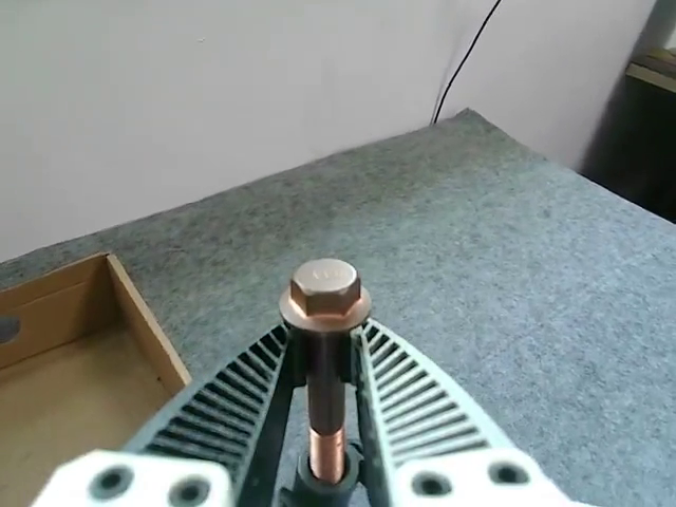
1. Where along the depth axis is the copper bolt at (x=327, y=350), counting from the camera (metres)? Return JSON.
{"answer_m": 0.11}
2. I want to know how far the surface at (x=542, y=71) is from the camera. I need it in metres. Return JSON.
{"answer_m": 0.74}
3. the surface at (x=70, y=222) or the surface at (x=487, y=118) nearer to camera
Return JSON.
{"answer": "surface at (x=70, y=222)"}
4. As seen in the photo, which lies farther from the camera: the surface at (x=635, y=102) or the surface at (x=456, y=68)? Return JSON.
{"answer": "surface at (x=635, y=102)"}
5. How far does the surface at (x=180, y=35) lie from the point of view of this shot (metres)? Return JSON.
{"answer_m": 0.37}
